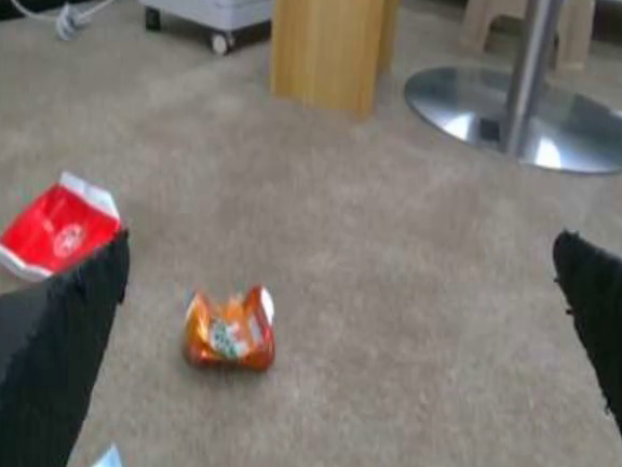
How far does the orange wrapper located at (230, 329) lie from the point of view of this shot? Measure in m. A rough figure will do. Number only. 0.56
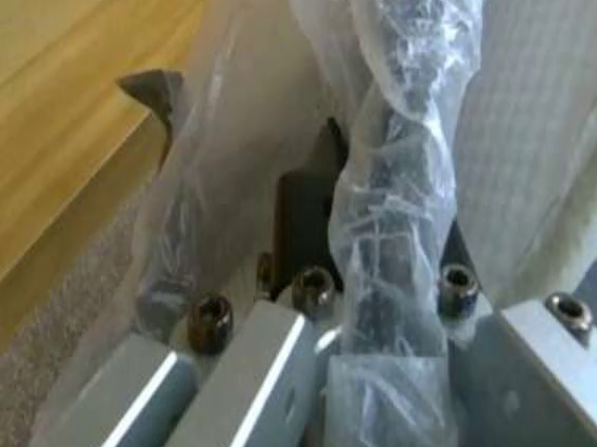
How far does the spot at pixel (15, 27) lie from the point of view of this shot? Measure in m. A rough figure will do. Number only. 0.28
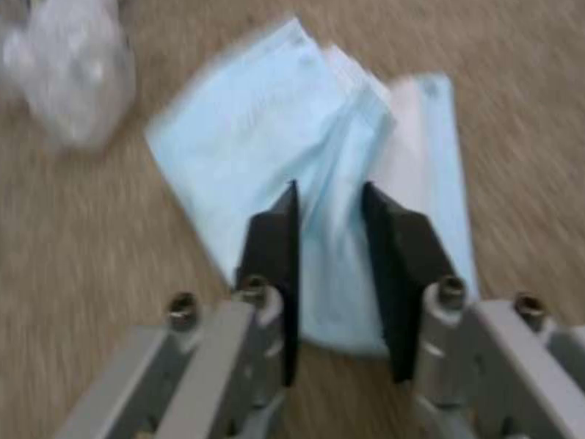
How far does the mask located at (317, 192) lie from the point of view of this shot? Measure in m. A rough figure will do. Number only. 0.14
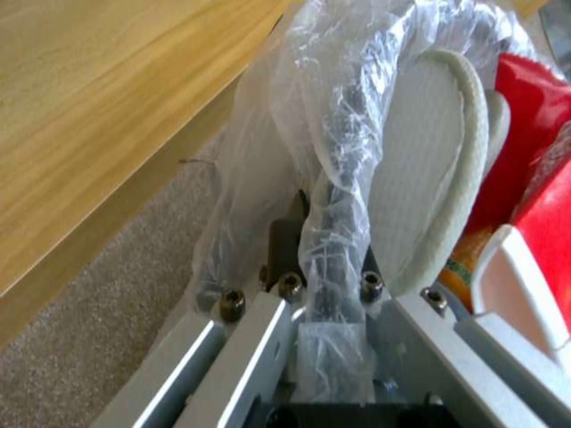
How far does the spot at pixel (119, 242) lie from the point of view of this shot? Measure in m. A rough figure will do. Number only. 0.28
